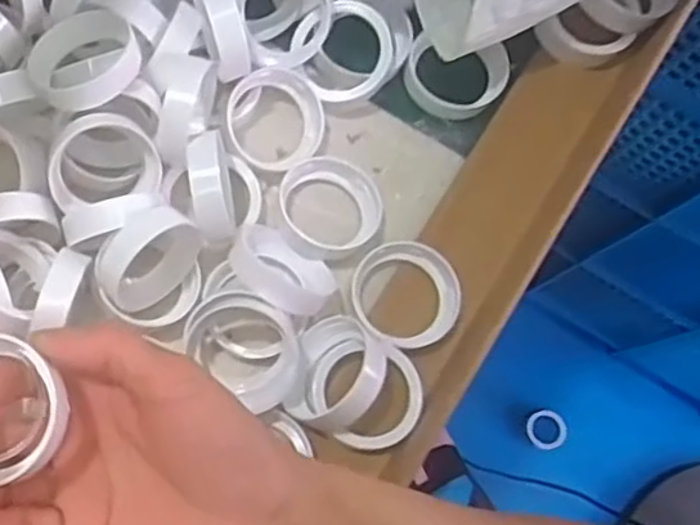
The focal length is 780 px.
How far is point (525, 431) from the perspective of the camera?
122.3cm

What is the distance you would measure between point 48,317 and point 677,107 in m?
0.587

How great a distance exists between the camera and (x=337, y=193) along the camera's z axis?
0.432 meters

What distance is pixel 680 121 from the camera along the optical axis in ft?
2.441

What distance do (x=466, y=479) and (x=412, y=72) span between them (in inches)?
9.80

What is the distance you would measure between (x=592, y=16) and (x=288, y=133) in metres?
0.171

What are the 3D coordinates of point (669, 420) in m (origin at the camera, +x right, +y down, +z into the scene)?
(0.433, 0.226, 1.216)

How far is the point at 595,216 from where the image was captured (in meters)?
0.933

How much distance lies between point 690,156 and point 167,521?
0.642 meters

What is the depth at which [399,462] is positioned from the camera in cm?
39.1

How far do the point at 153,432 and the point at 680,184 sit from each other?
2.193 feet

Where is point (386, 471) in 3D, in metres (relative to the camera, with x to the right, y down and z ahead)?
(0.015, 0.102, 0.390)

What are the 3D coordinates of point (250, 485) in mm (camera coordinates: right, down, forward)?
(-36, 79, 273)

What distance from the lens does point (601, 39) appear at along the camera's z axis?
0.468m

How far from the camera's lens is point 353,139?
0.443 m

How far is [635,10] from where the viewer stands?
18.58 inches

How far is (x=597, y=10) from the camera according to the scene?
1.501 feet
